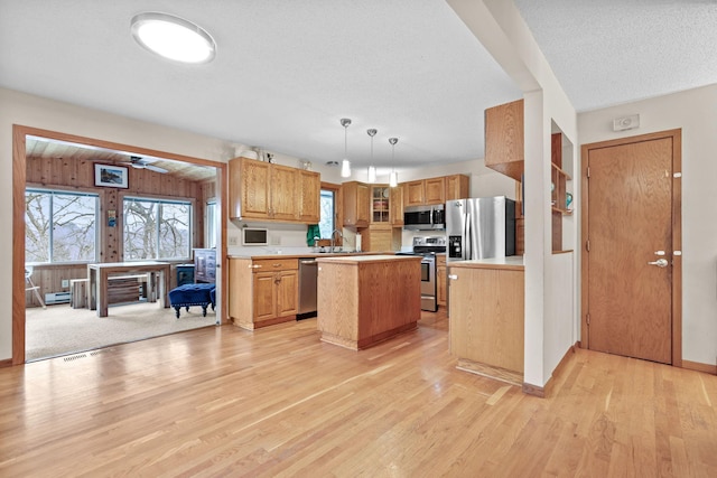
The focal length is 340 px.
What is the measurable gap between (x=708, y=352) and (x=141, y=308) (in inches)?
289

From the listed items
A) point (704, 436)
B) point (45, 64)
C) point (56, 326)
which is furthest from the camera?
point (56, 326)

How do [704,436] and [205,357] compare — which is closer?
[704,436]

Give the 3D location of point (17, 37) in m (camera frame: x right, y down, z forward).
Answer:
(-2.25, -1.33, 2.23)

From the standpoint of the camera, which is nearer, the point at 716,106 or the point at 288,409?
the point at 288,409

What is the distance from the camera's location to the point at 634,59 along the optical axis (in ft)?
8.18

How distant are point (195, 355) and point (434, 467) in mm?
2533

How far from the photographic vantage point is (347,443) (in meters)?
1.82

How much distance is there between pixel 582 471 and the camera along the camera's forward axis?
1.60 meters

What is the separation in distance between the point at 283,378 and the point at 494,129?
2.62 m

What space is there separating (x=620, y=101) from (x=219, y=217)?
470 centimetres

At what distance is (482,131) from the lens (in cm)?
421

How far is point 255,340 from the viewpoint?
3.74 meters

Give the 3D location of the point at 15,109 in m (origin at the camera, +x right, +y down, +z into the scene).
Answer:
(-3.09, -1.17, 3.04)

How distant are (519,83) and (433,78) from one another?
0.75m

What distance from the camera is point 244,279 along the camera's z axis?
14.2 ft

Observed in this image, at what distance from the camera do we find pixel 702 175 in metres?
2.86

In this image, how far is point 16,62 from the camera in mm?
2545

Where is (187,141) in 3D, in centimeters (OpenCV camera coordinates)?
(-216, -123, 427)

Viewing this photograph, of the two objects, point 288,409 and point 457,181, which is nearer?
point 288,409

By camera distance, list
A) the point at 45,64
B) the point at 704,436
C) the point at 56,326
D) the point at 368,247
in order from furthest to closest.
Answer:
the point at 368,247, the point at 56,326, the point at 45,64, the point at 704,436

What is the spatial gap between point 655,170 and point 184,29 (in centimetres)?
398

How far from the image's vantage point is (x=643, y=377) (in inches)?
107
